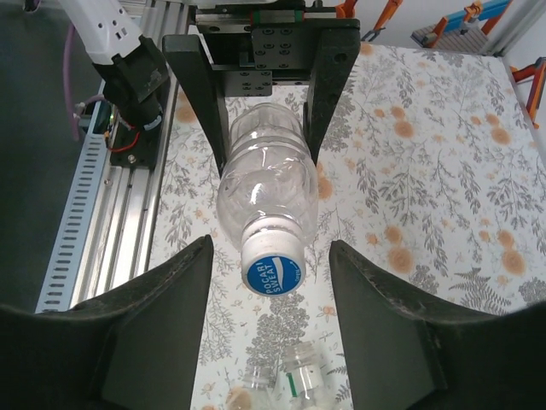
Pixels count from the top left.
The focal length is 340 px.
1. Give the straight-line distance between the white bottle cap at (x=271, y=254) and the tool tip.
0.5 centimetres
